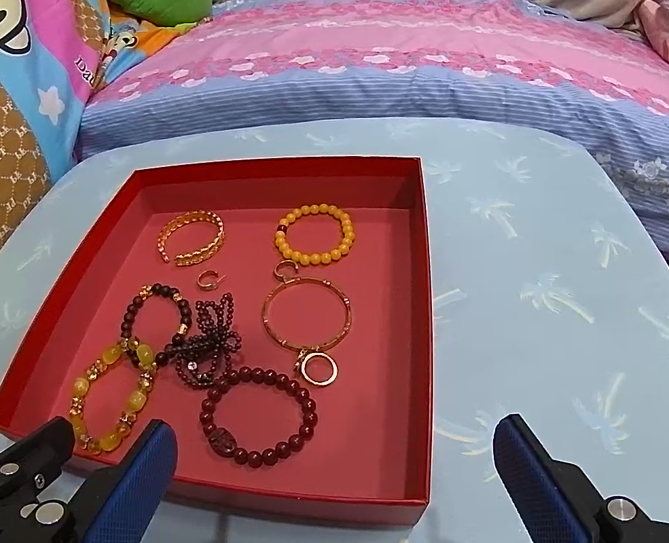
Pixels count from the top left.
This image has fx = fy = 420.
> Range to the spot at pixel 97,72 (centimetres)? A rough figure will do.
59 centimeters
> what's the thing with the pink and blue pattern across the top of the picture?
it looks like a bed with a pink and blue patterned cover.
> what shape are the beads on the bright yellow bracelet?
small and round
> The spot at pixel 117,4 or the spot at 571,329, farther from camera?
The spot at pixel 117,4
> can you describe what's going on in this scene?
an open red box holding several bracelets and rings sits on a light blue surface with a pale palm tree pattern. behind it is some colourful patterned bedding, and the dark blue pads of a gripper show at the bottom of the view.
